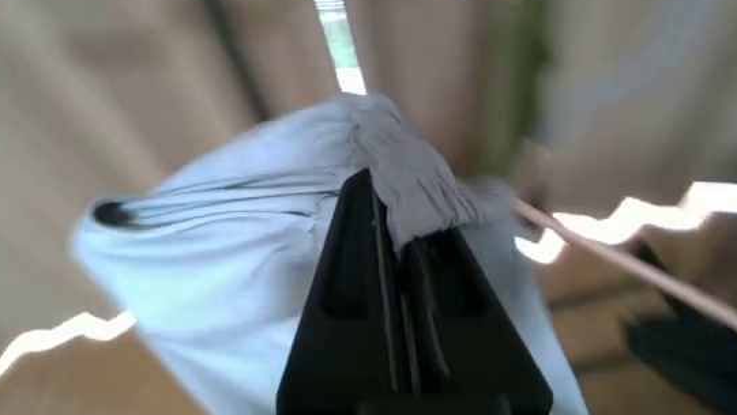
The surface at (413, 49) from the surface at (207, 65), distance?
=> 34.2 cm
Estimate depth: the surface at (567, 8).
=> 72.3 cm
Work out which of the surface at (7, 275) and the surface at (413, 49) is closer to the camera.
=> the surface at (413, 49)
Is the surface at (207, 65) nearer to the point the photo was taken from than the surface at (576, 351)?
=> yes
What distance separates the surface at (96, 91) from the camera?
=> 70.9 cm
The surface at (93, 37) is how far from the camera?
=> 64.2 cm
